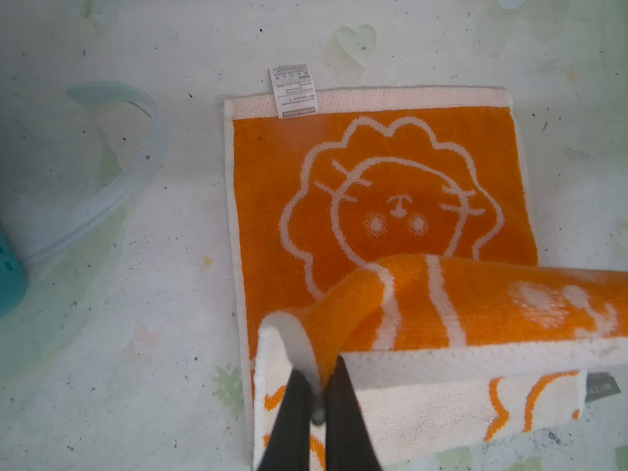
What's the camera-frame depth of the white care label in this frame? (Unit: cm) 23.4
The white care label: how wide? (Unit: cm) 3.0
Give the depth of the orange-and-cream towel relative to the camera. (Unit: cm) 23.8
